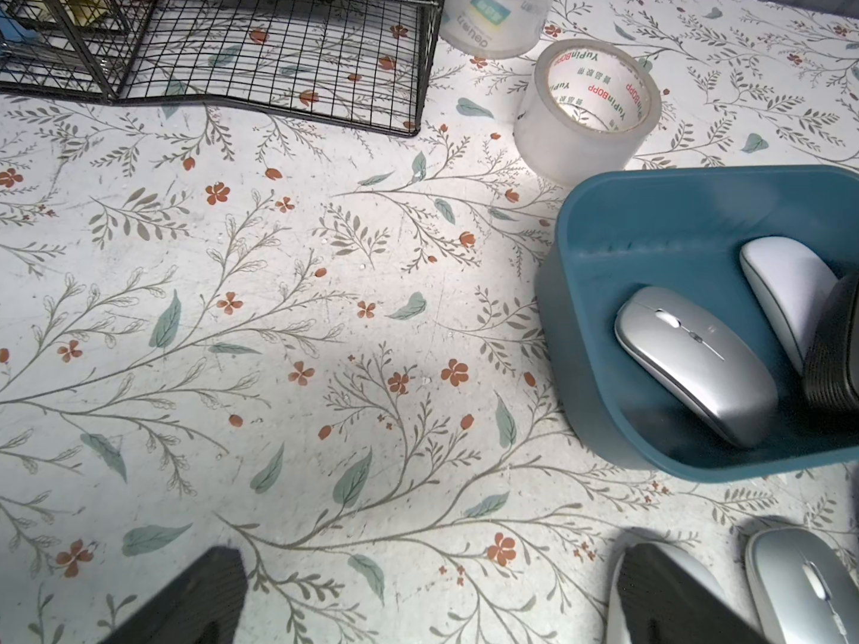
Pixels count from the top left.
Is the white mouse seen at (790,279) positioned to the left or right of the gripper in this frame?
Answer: right
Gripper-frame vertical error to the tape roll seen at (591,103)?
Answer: 10.0 centimetres up
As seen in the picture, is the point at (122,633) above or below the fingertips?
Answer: below
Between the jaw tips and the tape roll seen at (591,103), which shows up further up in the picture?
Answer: the tape roll seen at (591,103)
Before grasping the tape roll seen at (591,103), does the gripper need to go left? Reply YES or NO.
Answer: NO
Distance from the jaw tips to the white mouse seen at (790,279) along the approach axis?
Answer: about 20.2 centimetres
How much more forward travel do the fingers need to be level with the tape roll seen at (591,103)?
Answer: about 31.8 centimetres
